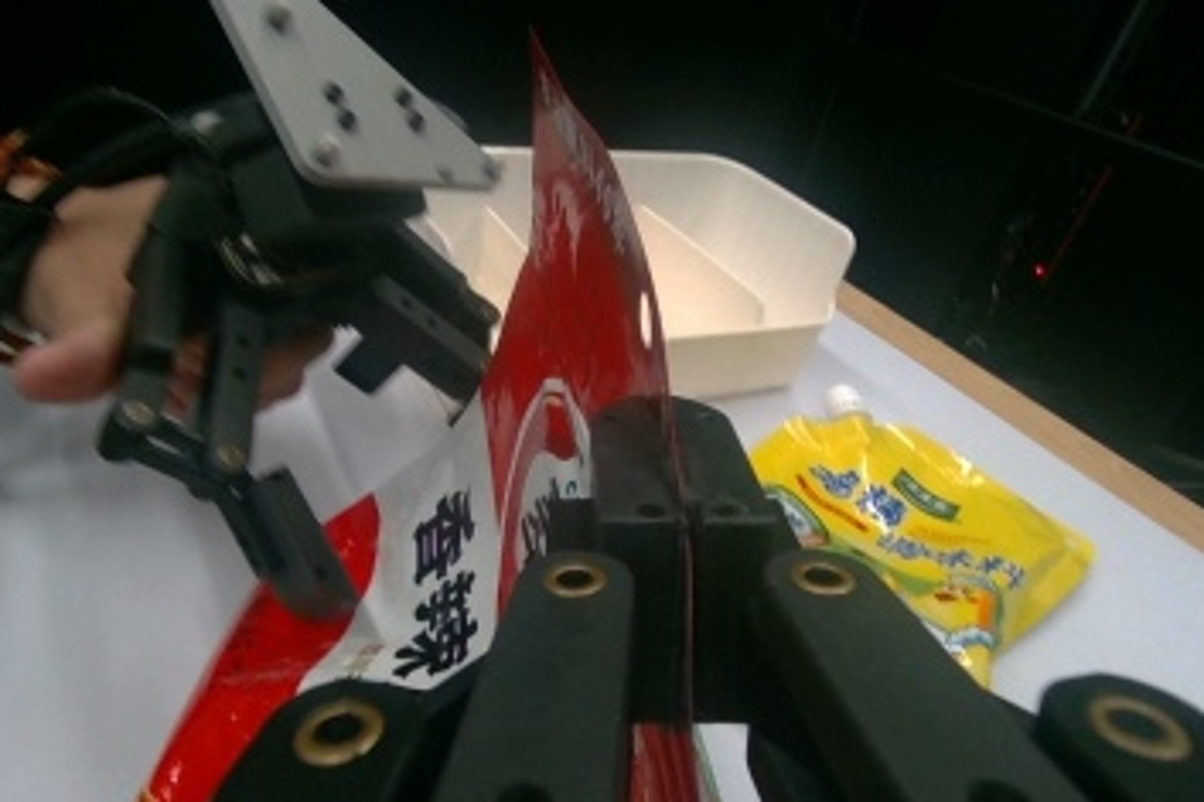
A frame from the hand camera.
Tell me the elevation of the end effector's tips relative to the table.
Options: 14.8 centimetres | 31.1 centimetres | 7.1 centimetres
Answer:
14.8 centimetres
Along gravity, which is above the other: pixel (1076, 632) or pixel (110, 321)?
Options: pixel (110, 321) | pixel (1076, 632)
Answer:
pixel (110, 321)
